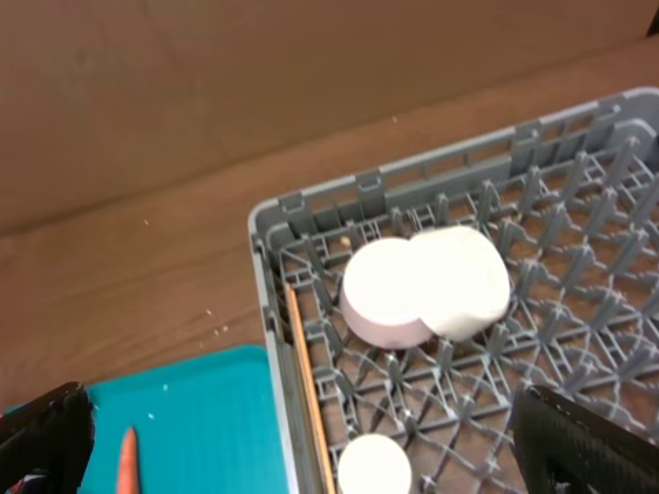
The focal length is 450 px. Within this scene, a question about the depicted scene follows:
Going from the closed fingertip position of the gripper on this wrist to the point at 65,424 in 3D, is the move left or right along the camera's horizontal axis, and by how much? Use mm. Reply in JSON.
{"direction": "left", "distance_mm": 44}

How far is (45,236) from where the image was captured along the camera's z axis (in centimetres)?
72.3

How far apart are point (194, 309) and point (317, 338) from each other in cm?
18.4

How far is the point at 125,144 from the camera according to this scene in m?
0.645

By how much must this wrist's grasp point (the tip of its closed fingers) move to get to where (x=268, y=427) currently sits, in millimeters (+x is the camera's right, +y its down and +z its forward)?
(-62, 167, 398)

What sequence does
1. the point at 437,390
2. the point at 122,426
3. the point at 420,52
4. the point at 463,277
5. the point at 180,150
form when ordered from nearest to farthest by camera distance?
the point at 463,277 < the point at 437,390 < the point at 122,426 < the point at 420,52 < the point at 180,150

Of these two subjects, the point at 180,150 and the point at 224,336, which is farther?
the point at 180,150

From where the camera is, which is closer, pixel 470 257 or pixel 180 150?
pixel 470 257

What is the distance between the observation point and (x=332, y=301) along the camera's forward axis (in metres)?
0.543

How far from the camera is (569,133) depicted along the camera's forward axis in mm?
541

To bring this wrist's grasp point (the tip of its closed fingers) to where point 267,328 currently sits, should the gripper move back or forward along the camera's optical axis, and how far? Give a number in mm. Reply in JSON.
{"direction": "forward", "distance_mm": 355}

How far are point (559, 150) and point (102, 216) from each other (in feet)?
2.245

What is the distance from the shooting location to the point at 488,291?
1.426ft

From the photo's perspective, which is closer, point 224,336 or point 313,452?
point 313,452

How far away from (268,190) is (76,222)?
1.114 feet

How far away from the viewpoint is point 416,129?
0.686 meters

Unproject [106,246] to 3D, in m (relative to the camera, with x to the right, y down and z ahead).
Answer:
(-0.354, -0.001, 0.685)

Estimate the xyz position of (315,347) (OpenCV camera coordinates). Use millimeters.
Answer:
(-18, 119, 528)

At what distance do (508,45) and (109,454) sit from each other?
2.489ft

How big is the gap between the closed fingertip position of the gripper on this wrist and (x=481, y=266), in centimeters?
37.9

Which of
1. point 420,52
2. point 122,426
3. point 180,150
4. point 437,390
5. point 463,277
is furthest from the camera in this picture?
point 180,150

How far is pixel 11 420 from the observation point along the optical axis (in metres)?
0.070

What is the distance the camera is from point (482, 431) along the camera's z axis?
450mm

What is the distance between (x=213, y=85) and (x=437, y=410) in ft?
1.615

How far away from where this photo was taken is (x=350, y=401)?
477 mm

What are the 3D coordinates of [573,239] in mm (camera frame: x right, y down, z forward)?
(285, -9, 537)

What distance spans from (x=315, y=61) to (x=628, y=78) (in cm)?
45.2
